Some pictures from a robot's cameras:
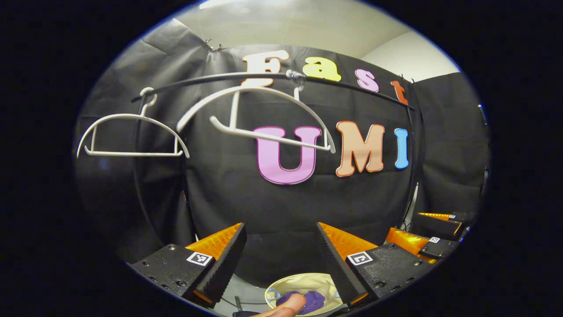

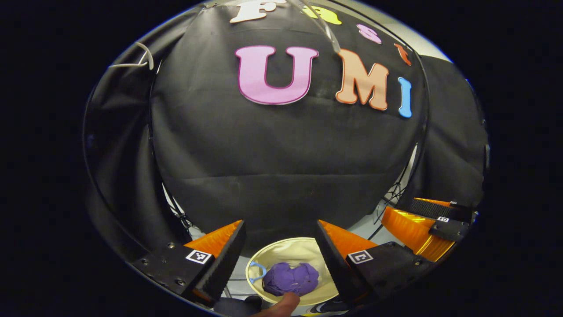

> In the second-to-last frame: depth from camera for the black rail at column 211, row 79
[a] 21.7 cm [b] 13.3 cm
a
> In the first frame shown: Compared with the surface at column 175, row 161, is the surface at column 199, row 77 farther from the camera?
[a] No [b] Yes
a
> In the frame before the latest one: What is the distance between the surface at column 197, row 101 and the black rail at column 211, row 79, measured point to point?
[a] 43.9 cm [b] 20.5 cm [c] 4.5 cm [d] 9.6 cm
a
